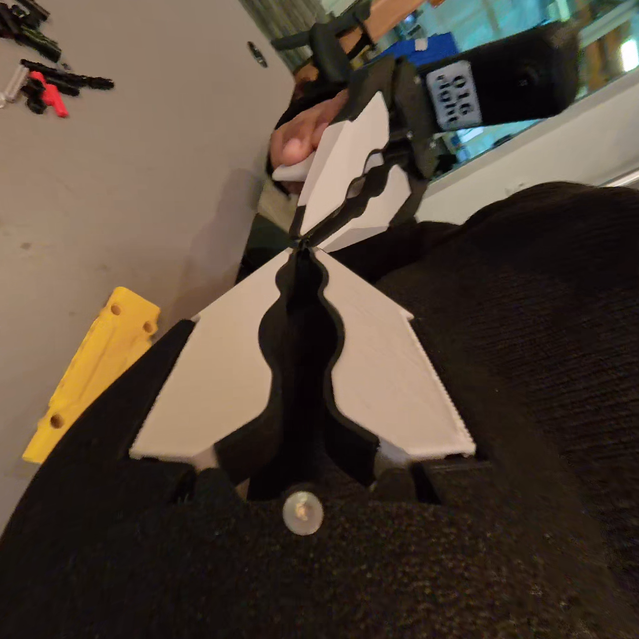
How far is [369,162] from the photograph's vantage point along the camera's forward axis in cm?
21.8

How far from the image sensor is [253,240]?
1.025 feet

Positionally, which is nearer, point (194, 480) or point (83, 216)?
point (194, 480)

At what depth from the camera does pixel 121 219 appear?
0.570ft

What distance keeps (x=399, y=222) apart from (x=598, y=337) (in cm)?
12.3

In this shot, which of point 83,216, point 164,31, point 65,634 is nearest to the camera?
point 65,634

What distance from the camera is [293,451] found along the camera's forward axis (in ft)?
0.676

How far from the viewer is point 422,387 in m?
0.079

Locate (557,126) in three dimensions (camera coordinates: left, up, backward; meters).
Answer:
(-1.660, 1.374, -2.435)

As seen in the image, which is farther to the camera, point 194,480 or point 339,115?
point 339,115

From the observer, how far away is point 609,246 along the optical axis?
0.749ft

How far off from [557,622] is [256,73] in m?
0.475

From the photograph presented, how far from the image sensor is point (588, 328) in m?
0.205

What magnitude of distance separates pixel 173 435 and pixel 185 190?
19.6 cm

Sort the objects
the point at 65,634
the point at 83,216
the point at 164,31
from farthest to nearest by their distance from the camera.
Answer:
the point at 164,31
the point at 83,216
the point at 65,634

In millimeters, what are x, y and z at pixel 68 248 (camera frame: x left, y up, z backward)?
(110, 32, -148)

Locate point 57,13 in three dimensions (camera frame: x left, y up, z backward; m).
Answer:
(0.151, 0.176, -0.181)

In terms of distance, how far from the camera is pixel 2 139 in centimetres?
13.8

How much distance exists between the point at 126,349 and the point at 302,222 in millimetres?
92

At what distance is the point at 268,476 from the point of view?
20.1 centimetres

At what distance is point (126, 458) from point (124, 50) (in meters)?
0.274
